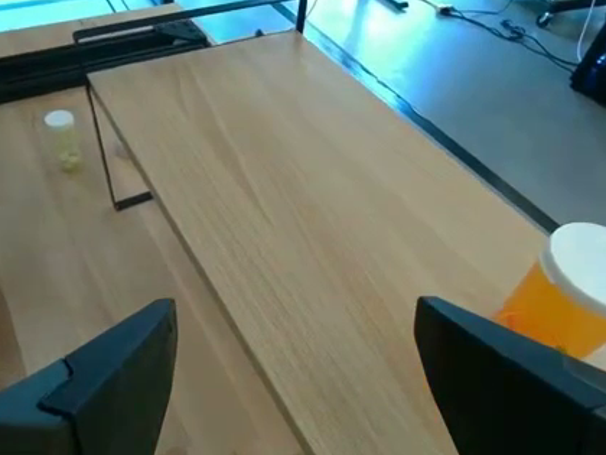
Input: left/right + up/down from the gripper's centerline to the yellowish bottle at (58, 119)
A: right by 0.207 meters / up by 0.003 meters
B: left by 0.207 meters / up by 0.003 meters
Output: B
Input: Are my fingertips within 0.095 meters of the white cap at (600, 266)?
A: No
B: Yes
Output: A
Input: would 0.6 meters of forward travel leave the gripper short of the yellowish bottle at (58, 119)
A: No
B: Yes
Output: A
